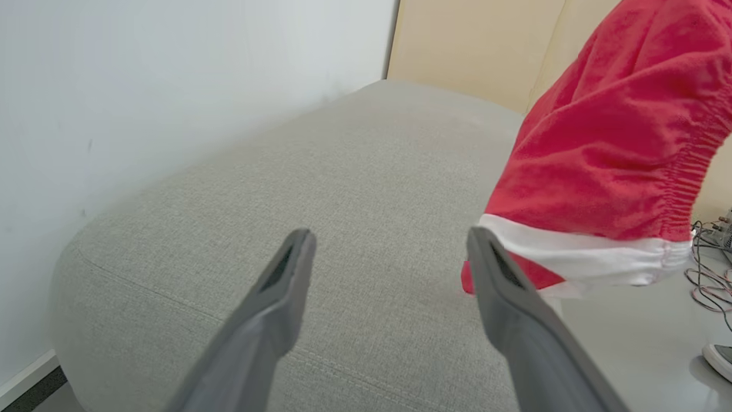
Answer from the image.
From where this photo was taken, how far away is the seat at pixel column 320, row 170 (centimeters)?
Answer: The camera is 52.0 cm from the seat at pixel column 320, row 170.
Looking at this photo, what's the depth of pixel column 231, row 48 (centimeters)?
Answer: Estimated at 70.6 cm.
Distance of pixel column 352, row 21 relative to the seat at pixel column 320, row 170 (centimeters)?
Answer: 79.8 cm
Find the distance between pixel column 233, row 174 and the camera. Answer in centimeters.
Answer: The depth is 49.3 cm.
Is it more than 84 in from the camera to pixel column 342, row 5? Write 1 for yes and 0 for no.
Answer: 0
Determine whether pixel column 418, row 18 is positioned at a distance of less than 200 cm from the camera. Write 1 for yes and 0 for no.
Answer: 1
